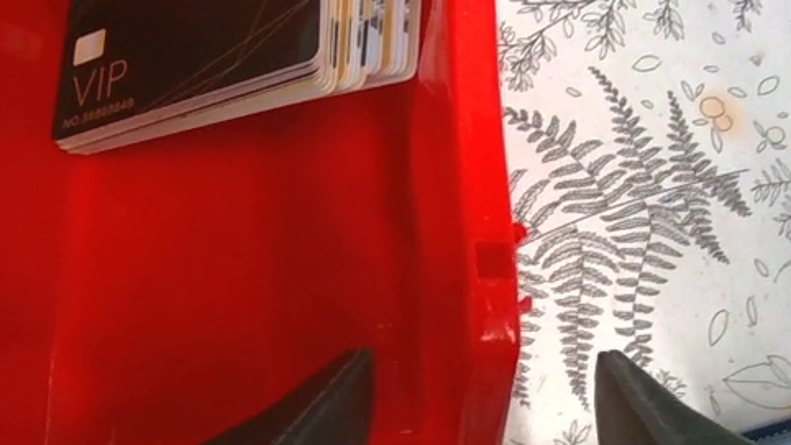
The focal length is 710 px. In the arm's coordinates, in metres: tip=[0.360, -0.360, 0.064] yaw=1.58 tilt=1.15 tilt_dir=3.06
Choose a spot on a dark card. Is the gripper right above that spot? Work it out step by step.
Dark card: pixel (194, 15)
Going straight down, the gripper lands at: (485, 365)
Error right in the picture ≈ -0.071 m
Error up in the picture ≈ 0.087 m
Picture right, in the arm's axes = (cos(yaw), sin(yaw)) = (cos(1.58), sin(1.58)) = (-0.009, 1.000)
Picture up, in the arm's axes = (-sin(yaw), cos(yaw)) = (-1.000, -0.009)
Move = error right × picture right + error up × picture up = -0.071 × (-0.009, 1.000) + 0.087 × (-1.000, -0.009) = (-0.086, -0.072) m
Goal = tip + move = (0.360, -0.360) + (-0.086, -0.072) = (0.274, -0.432) m
Distance to move = √((-0.086)² + (-0.072)²) = 0.112 m
Lined up (within 0.02 m)? 0.112 ≥ 0.02, so no
